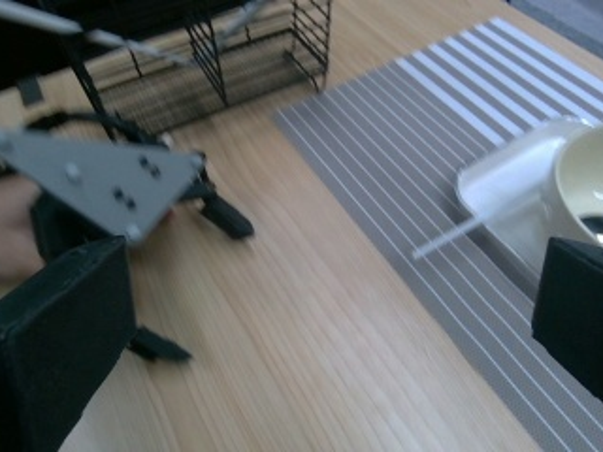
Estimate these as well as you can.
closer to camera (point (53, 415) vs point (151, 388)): point (53, 415)
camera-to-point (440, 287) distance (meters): 0.290
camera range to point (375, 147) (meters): 0.363
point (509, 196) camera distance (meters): 0.328
